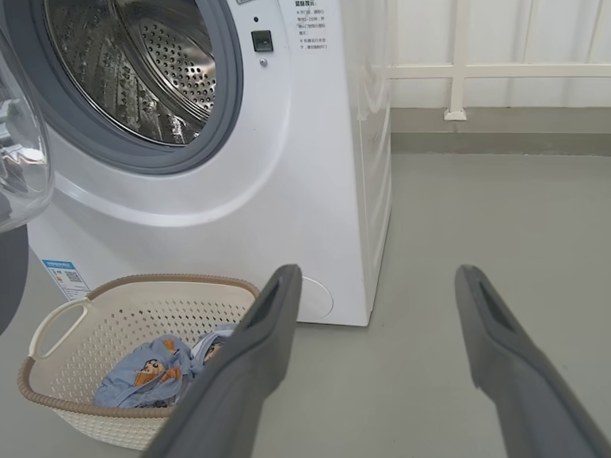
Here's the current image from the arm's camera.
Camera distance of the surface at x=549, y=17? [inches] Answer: The depth is 37.8 inches.
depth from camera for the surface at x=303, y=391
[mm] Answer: The surface at x=303, y=391 sits about 568 millimeters away.
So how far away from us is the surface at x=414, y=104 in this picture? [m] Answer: Around 1.221 meters.
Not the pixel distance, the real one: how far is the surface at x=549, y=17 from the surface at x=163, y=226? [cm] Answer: Just about 110.3 centimeters.
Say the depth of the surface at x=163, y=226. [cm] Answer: 59.9 centimeters from the camera.
